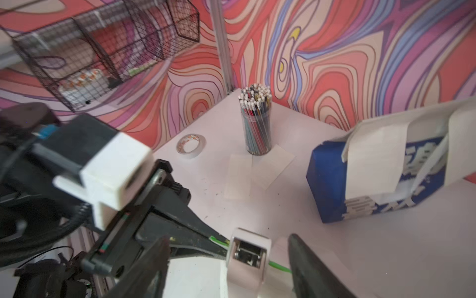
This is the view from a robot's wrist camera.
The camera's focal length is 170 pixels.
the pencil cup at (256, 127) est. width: 3 inches
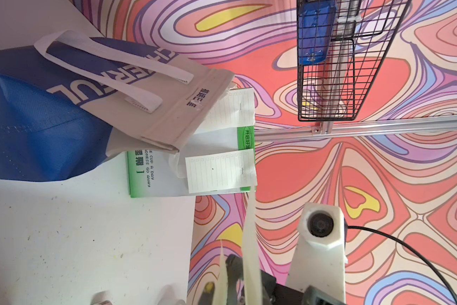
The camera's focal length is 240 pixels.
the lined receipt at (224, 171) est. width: 3 inches
